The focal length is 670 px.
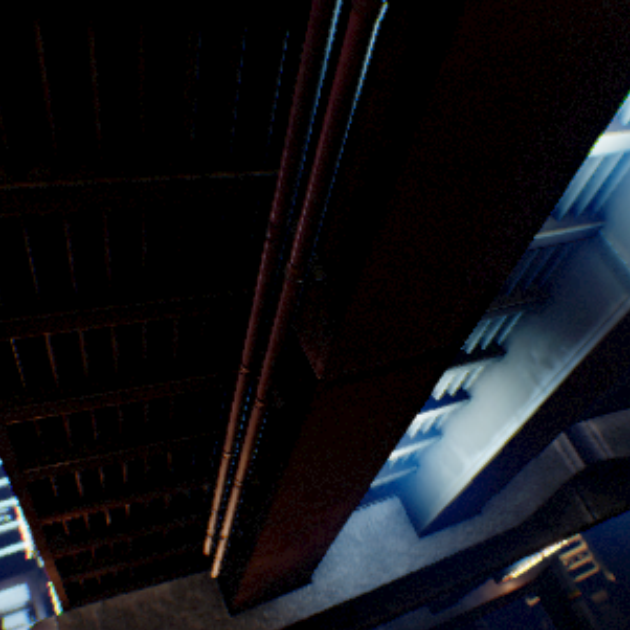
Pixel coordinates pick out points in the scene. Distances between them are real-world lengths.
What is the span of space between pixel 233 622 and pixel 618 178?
12.7 m

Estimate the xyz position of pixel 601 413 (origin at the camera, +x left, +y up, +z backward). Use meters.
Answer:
(-9.78, -3.42, -21.80)

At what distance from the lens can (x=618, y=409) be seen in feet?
72.4

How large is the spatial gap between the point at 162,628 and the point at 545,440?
987cm

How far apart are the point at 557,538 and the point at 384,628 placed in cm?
2466

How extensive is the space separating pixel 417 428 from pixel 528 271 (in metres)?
5.23

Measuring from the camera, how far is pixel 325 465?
10.0 m

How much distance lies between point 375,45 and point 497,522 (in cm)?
1616

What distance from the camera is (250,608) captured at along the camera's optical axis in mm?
15745

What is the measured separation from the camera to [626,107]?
862 centimetres

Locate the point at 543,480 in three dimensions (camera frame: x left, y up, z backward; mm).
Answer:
(-7027, -5123, -19576)

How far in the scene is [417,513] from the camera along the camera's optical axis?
57.4 ft

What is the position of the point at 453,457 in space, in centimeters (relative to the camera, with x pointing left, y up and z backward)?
(-332, -343, -1536)

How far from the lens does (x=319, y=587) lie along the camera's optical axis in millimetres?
16346

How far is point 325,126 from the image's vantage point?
541 cm

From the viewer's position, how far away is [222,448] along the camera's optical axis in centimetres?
1097

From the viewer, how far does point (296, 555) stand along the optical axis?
13850mm
